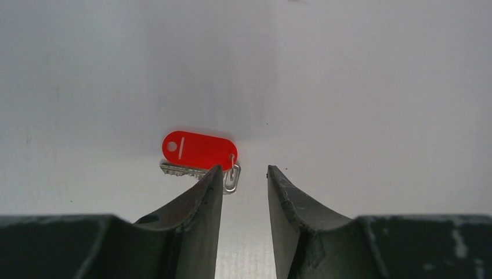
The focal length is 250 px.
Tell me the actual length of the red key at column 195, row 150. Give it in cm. 4.9 centimetres end to end.
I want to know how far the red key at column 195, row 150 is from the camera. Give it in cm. Maybe 16.5 centimetres.
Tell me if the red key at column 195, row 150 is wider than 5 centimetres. no
